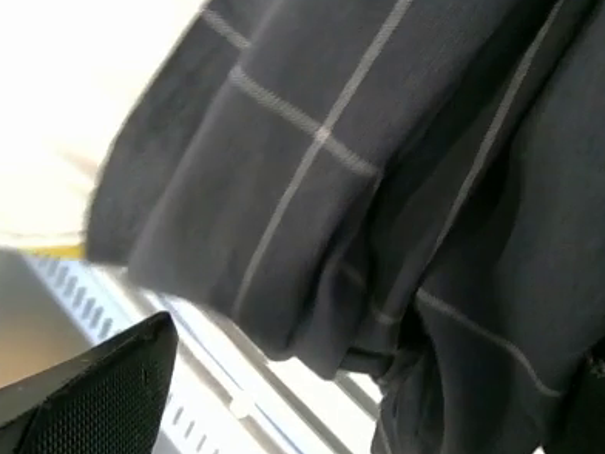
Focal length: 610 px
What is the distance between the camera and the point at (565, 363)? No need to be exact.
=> The point at (565, 363) sits about 4 in away.
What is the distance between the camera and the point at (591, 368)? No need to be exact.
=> The point at (591, 368) sits about 4 in away.
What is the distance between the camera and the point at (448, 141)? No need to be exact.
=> The point at (448, 141) sits about 4 in away.
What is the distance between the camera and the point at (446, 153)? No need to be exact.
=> The point at (446, 153) sits about 4 in away.
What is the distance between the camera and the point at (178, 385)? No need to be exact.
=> The point at (178, 385) sits about 14 in away.
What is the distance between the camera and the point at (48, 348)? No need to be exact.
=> The point at (48, 348) sits about 17 in away.
